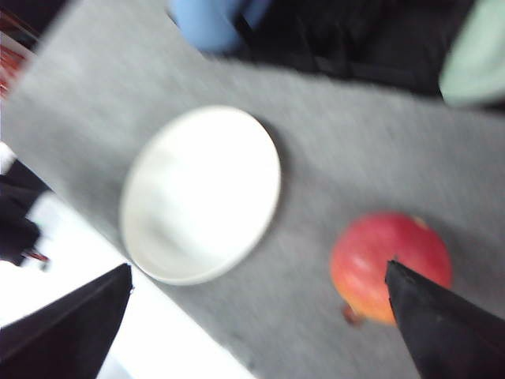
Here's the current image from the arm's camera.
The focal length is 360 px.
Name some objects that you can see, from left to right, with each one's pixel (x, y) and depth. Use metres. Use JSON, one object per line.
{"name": "white bowl", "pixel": [200, 195], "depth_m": 0.413}
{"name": "red pomegranate", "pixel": [360, 258], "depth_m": 0.245}

